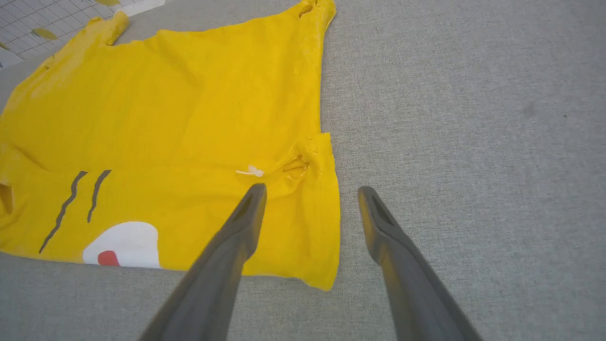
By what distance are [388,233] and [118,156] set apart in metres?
0.25

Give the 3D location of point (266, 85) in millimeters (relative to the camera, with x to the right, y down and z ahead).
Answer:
(-32, -73, 203)

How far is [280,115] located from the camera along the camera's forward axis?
189mm

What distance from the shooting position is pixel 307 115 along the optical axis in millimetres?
178

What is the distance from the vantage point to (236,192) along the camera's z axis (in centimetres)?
17.4

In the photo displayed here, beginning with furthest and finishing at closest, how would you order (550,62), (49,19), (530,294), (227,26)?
1. (49,19)
2. (227,26)
3. (550,62)
4. (530,294)

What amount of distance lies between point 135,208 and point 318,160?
0.16 metres

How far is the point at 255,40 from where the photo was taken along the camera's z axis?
0.737ft

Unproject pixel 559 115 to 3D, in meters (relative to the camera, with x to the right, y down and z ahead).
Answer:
(0.180, -0.038, 0.154)

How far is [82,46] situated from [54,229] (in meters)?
0.25

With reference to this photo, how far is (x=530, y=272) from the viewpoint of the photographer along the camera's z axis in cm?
13.2

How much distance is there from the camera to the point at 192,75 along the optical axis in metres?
0.22

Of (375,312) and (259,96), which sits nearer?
(375,312)

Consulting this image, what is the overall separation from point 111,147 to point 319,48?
8.51 inches

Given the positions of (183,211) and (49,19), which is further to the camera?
(49,19)

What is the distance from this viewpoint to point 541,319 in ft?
0.41

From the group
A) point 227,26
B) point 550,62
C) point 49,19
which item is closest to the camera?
point 550,62

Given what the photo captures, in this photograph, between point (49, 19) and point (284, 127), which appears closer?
point (284, 127)

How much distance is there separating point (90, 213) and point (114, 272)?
5.8cm

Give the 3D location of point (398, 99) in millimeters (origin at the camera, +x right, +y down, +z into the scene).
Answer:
(73, -53, 178)

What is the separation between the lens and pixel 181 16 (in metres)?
0.29

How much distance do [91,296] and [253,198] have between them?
20.3 centimetres

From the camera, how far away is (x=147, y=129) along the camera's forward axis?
21.8cm
